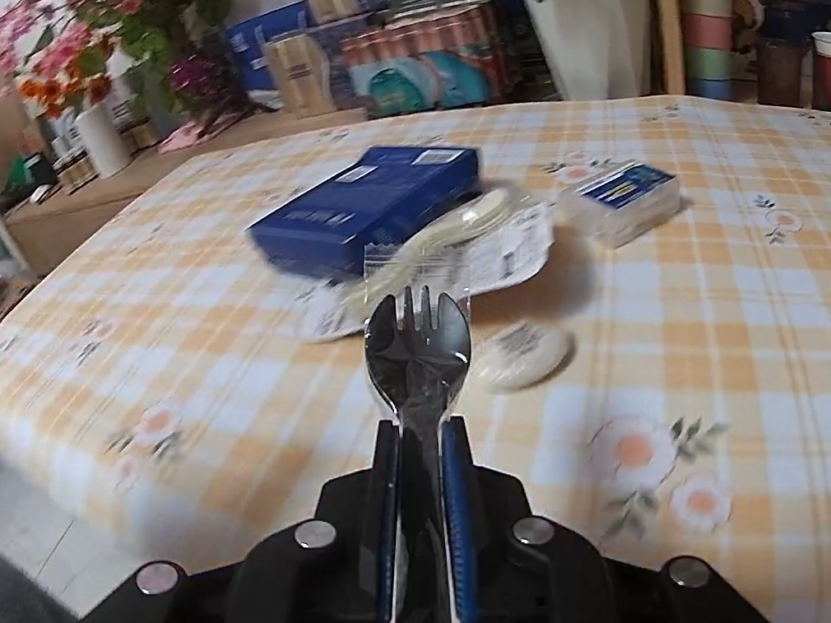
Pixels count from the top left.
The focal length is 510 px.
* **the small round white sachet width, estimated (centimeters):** 3.1
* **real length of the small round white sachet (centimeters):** 5.0
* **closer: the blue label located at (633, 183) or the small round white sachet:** small round white sachet
